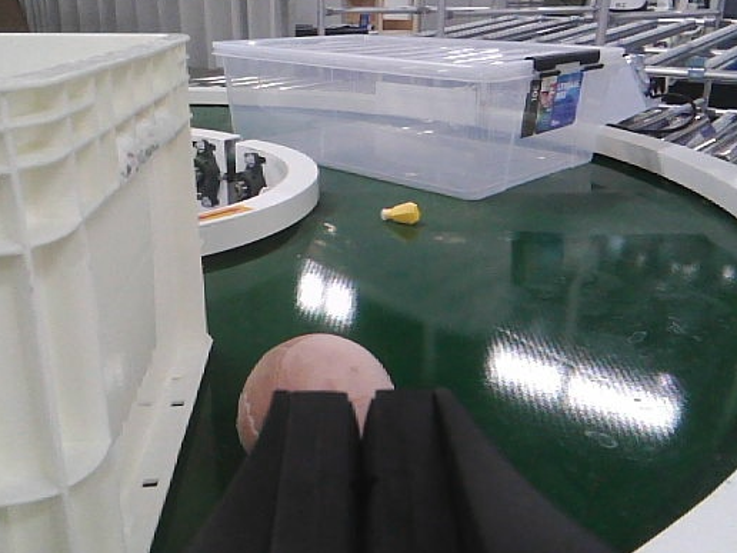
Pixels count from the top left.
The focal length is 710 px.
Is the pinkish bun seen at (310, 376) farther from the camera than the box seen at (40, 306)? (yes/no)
yes
